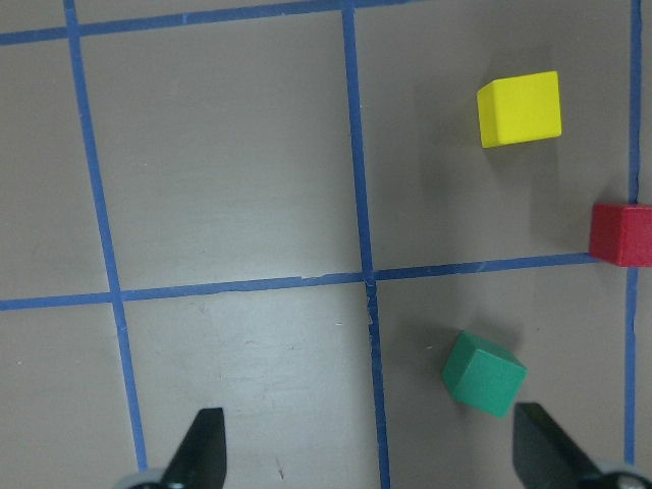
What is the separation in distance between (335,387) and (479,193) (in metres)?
0.227

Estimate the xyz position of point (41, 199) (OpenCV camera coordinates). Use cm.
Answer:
(-26.3, -4.3, 43.2)

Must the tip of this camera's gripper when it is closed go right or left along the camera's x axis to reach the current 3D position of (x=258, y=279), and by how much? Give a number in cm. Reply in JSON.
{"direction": "left", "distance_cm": 7.8}

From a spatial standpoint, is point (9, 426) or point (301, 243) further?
point (9, 426)

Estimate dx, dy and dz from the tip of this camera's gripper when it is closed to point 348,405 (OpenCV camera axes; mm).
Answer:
(7, 97, 298)

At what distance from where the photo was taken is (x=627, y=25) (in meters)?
0.400

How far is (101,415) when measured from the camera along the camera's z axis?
46.4 centimetres

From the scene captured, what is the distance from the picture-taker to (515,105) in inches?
14.37

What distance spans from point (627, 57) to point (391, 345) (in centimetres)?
32.6

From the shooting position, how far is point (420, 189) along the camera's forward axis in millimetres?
425

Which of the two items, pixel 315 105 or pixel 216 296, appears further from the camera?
pixel 216 296

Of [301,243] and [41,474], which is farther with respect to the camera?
[41,474]

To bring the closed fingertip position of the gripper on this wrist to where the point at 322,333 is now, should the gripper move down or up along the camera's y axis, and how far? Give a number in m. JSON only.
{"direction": "down", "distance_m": 0.025}

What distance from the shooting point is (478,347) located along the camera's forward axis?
398mm

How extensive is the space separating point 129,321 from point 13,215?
0.143m

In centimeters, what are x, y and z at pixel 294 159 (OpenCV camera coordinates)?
(-3.0, -7.8, 42.3)

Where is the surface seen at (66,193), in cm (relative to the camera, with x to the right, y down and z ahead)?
(-23.9, -4.9, 43.1)

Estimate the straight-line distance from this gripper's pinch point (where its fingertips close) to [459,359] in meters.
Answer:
0.281

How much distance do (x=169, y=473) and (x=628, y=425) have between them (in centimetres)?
48.9

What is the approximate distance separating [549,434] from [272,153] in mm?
345

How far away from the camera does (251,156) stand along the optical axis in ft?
1.388

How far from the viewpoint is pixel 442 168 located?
1.382 ft

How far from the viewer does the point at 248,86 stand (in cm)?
41.3

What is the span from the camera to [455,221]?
1.405 feet

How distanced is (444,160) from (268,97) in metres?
0.165
